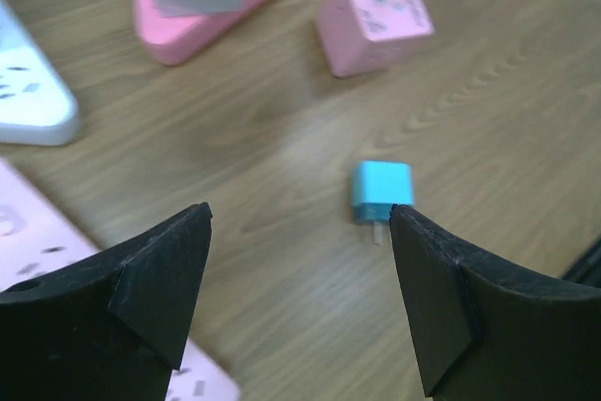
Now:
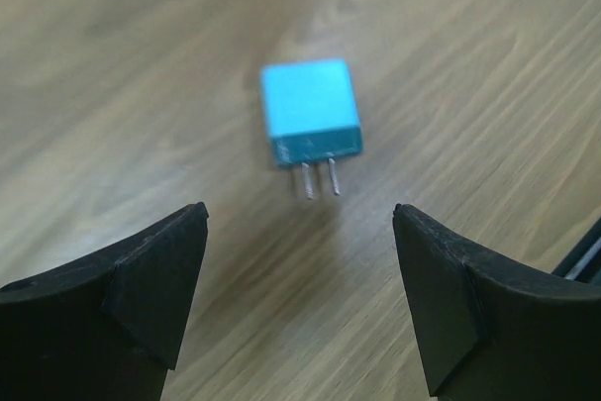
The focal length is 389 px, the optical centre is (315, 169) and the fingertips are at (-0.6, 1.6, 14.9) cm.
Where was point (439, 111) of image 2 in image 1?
[453, 203]
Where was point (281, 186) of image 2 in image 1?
[355, 234]
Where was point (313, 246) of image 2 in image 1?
[372, 275]
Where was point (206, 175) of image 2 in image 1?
[310, 220]
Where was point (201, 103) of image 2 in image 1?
[314, 174]
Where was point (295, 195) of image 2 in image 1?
[362, 241]
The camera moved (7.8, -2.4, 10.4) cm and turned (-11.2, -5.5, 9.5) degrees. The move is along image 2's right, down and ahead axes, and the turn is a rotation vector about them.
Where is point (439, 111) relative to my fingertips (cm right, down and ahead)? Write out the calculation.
In image 1: (453, 203)
Lens distortion: small
Without the rotation = (453, 203) rotated by (11.2, 5.5, -9.5) degrees = (495, 99)
Disparity in x = 495 - 439 = 56 px
Pixels from centre = 495 - 315 = 180 px
Depth = (focal length * move right - pixels from centre * move ahead) / disparity = (389 * 7.8 - 180 * 10.4) / 56 = (3034.2 - 1872) / 56 = 1162.2 / 56 = 20.8 cm
Right of the camera = (x - centre x) * depth / focal length = (439 - 315) * 20.8 / 389 = 6.6 cm
Down from the camera = (y - centre y) * depth / focal length = (111 - 169) * 20.8 / 389 = -3.1 cm
From the fingertips = (right, down, depth) - fingertips = (6.6, -3.1, 20.8) - (-0.6, 1.6, 14.9) = (7.2, -4.7, 5.9) cm
Between the fingers? no
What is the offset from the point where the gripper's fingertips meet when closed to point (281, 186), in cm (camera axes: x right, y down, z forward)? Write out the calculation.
In image 1: (355, 234)
Lens distortion: small
Without the rotation = (355, 234) rotated by (11.2, 5.5, -9.5) degrees = (396, 147)
Disparity in x = 396 - 281 = 115 px
Pixels from centre = 396 - 315 = 81 px
Depth = (focal length * move right - pixels from centre * move ahead) / disparity = (389 * 7.8 - 81 * 10.4) / 115 = (3034.2 - 842.4) / 115 = 2191.8 / 115 = 19.1 cm
Right of the camera = (x - centre x) * depth / focal length = (281 - 315) * 19.1 / 389 = -1.7 cm
Down from the camera = (y - centre y) * depth / focal length = (186 - 169) * 19.1 / 389 = 0.8 cm
From the fingertips = (right, down, depth) - fingertips = (-1.7, 0.8, 19.1) - (-0.6, 1.6, 14.9) = (-1.1, -0.8, 4.2) cm
Between the fingers? no
